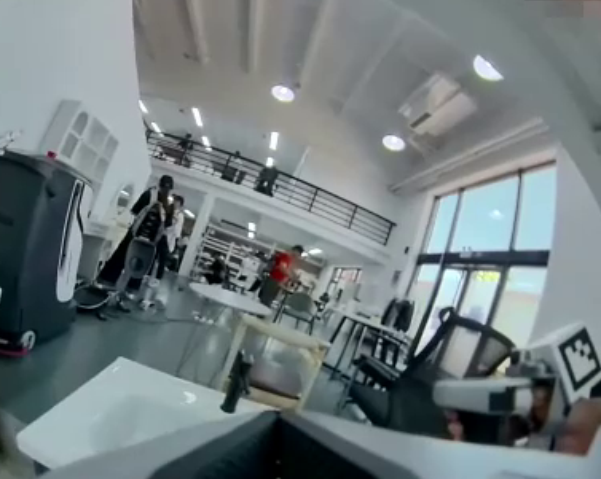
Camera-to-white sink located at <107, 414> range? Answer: 1.1 feet.
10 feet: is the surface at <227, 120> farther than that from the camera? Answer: Yes.
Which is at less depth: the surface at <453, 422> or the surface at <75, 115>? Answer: The surface at <453, 422>.
